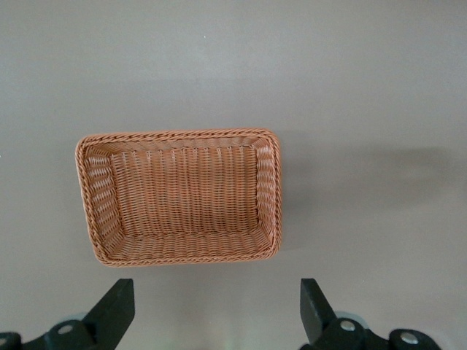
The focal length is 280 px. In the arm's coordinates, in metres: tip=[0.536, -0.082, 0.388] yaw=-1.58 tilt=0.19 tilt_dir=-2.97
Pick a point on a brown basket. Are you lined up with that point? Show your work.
Brown basket: pixel (172, 197)
Going straight down, the gripper lands at: (223, 156)
Error right in the image: about -0.101 m
Error up in the image: about -0.077 m
Image right, in the arm's axes = (cos(yaw), sin(yaw)) = (cos(-1.58), sin(-1.58)) = (-0.009, -1.000)
Image up, in the arm's axes = (-sin(yaw), cos(yaw)) = (1.000, -0.009)
Move = error right * image right + error up * image up = -0.101 * (-0.009, -1.000) + (-0.077) * (1.000, -0.009) = (-0.076, 0.102) m
Goal = tip + move = (0.536, -0.082) + (-0.076, 0.102) = (0.460, 0.020) m
Length of the move = sqrt((-0.076)^2 + 0.102^2) = 0.127 m
Lined up (within 0.02 m)? 0.127 >= 0.02, so no
